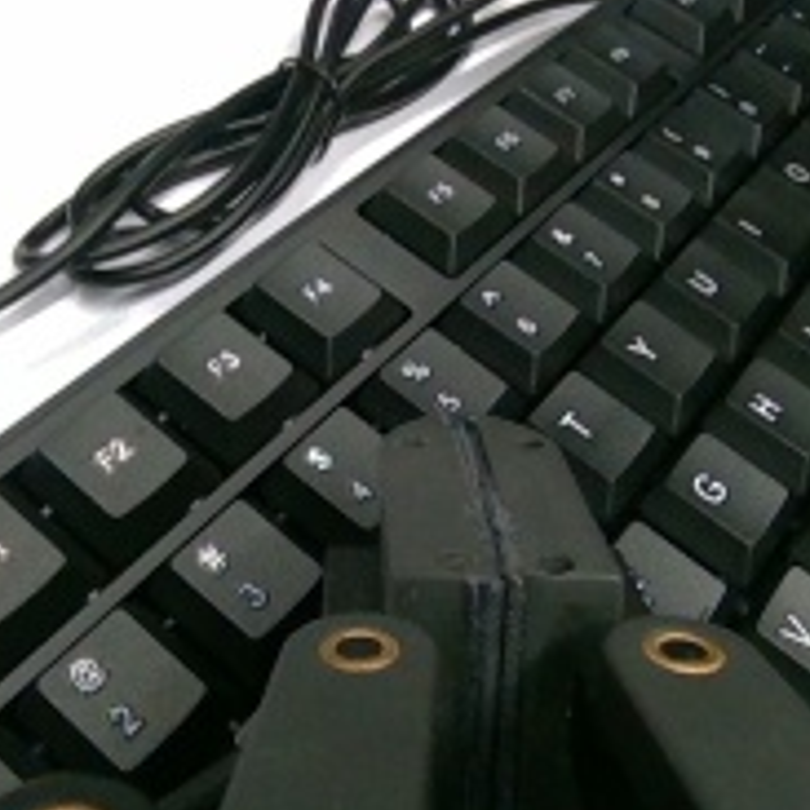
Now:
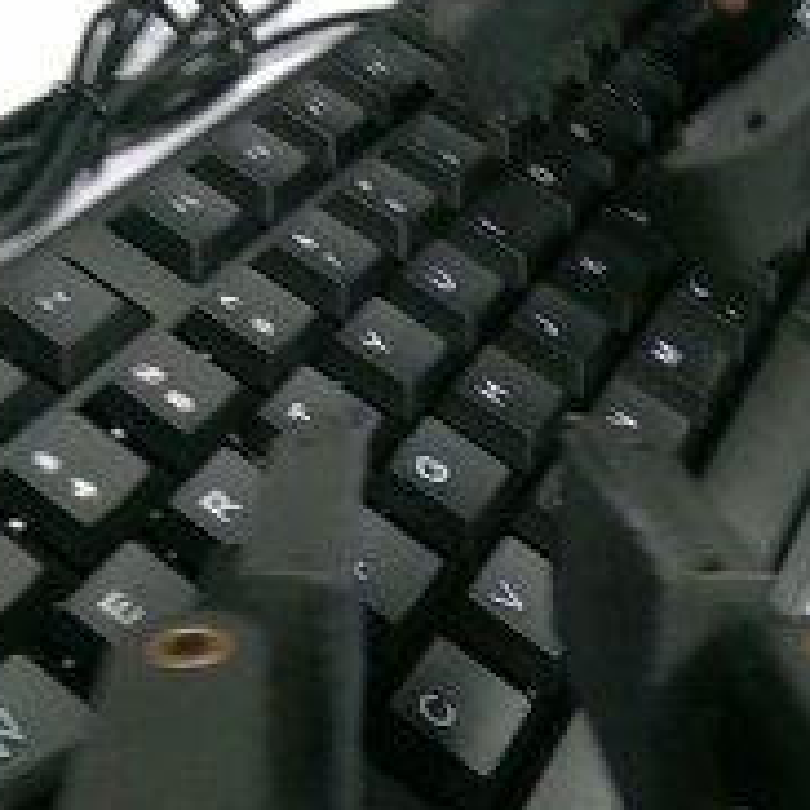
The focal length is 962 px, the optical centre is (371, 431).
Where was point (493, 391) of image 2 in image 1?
[766, 407]
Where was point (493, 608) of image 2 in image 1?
[783, 644]
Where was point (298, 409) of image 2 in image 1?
[570, 417]
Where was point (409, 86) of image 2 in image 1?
[654, 74]
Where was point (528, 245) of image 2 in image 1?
[789, 249]
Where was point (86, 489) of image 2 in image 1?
[362, 490]
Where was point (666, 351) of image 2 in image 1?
out of view
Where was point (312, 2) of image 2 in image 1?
out of view
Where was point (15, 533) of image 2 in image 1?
[286, 530]
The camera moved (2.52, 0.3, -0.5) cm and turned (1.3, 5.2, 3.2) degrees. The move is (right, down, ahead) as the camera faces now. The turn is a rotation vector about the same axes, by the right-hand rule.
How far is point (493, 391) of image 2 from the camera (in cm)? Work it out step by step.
Same point in image 1: (766, 407)
Lens distortion: small
With the camera's turn undone = (766, 407) rotated by (-1.3, -5.2, -3.2) degrees = (666, 410)
Shift in x = 666 − 493 = 173 px
Pixels from centre = 666 − 371 = 295 px
Depth = (focal length × move right − pixels from centre × move ahead) / shift = (962 × 2.52 − 295 × (-0.5)) / 173 = (2424.24 − (-147.5)) / 173 = 2571.74 / 173 = 14.9 cm
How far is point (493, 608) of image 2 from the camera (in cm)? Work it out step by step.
Same point in image 1: (783, 644)
Lens distortion: small
With the camera's turn undone = (783, 644) rotated by (-1.3, -5.2, -3.2) degrees = (696, 639)
Shift in x = 696 − 493 = 203 px
Pixels from centre = 696 − 371 = 325 px
Depth = (focal length × move right − pixels from centre × move ahead) / shift = (962 × 2.52 − 325 × (-0.5)) / 203 = (2424.24 − (-162.5)) / 203 = 2586.74 / 203 = 12.7 cm
